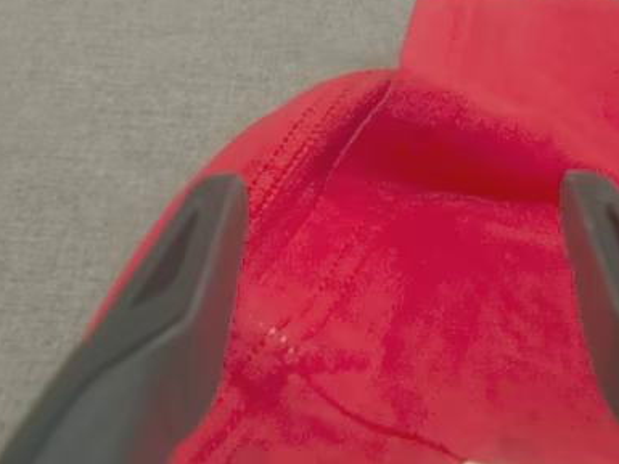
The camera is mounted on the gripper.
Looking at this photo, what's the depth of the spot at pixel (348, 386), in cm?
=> 16.0 cm
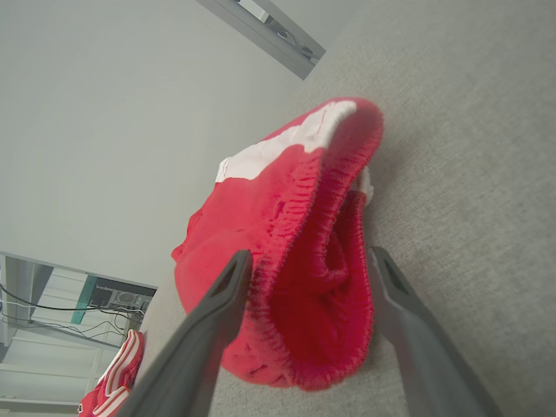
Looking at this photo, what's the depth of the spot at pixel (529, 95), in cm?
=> 8.0 cm
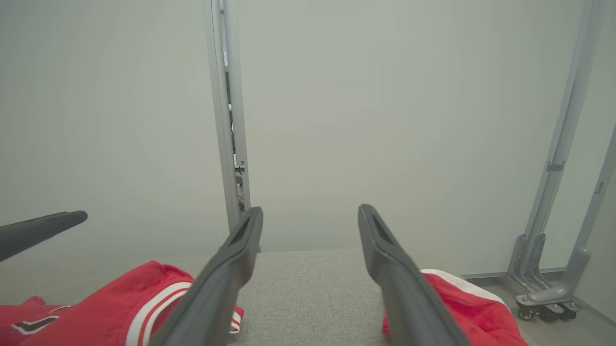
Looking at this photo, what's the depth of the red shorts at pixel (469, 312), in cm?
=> 23.8 cm
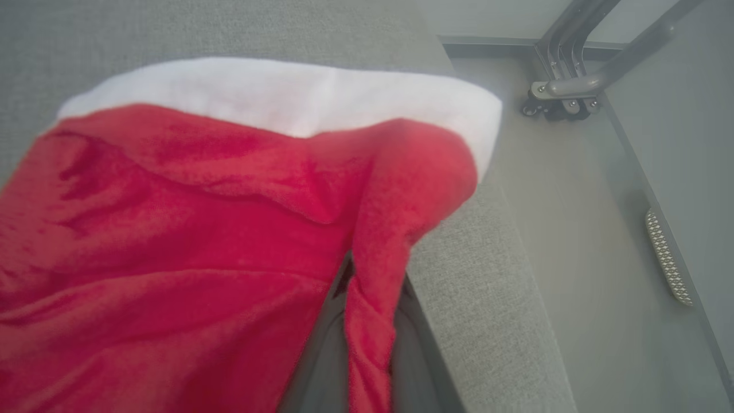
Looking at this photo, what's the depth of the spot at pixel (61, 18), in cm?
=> 13.0 cm
